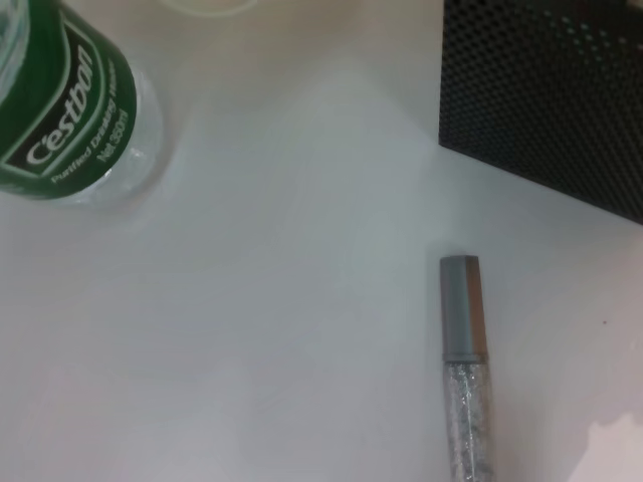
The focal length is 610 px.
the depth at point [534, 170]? 18.5 cm.
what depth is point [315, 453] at 19.8 cm.
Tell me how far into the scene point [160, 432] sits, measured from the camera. 20.8 cm.
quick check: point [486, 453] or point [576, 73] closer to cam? Point [576, 73].
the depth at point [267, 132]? 21.6 cm.
